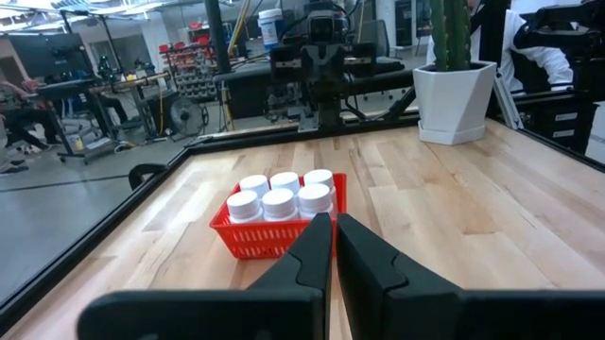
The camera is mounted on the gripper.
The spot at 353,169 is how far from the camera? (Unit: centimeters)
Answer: 52.0
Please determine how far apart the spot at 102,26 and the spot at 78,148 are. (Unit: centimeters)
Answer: 137.5
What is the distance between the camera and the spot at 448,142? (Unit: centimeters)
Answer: 56.5
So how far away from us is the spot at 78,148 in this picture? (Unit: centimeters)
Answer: 329.8
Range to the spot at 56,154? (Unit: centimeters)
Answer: 349.1
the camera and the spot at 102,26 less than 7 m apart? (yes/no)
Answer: yes
